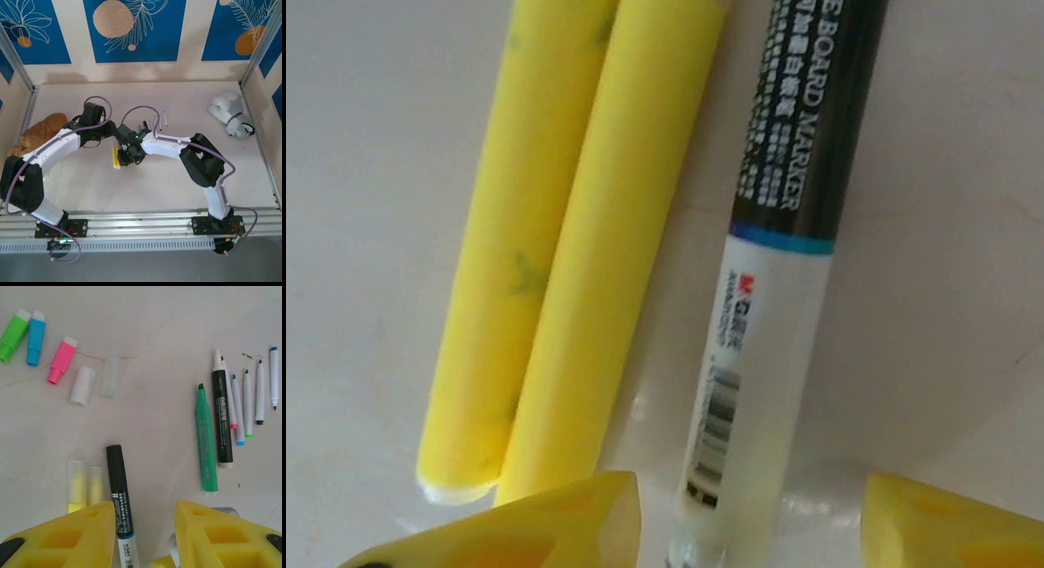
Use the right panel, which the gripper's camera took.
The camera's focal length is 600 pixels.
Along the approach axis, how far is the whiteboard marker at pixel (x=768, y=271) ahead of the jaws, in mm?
~7 mm
